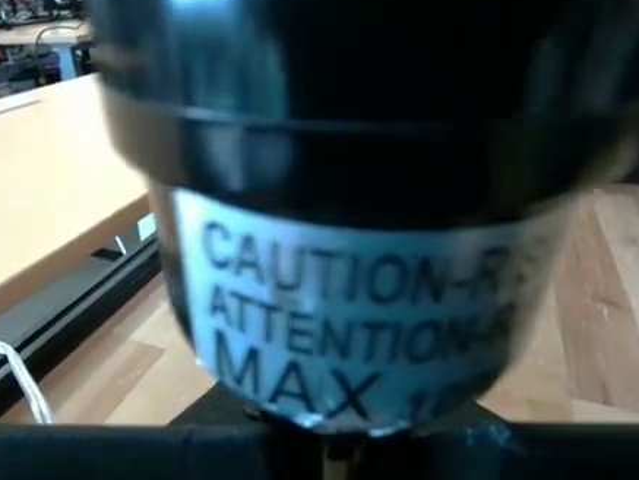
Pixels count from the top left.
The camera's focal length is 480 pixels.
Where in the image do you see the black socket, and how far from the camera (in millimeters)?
(385, 198), 44 mm
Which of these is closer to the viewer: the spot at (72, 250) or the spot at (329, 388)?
spot at (329, 388)
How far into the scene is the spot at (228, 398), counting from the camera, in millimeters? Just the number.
62
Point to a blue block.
Not visible.
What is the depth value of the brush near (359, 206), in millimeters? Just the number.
Not in view.
